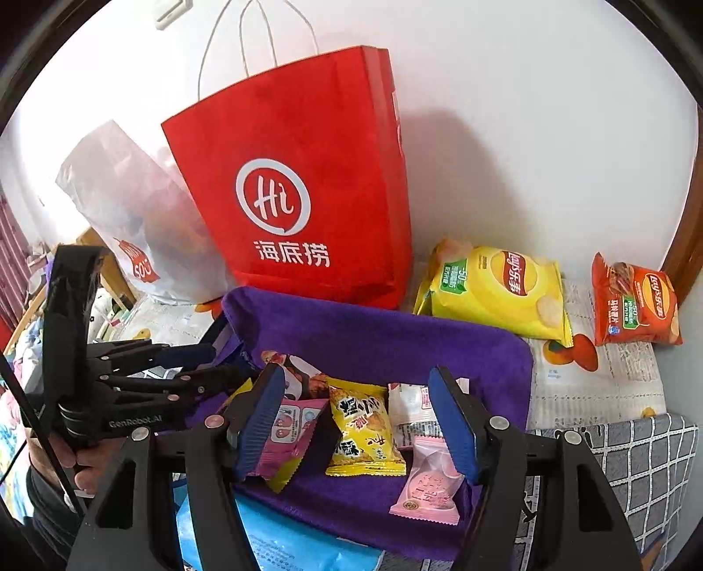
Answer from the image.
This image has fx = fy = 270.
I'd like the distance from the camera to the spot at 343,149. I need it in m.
0.175 meters
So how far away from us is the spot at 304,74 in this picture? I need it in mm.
135 millimeters
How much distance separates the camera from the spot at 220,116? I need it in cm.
17.4 centimeters
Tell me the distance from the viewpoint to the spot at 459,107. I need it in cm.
23.0 centimeters
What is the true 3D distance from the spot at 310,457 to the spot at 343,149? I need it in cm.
25.0 centimeters
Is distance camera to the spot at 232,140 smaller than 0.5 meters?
Yes
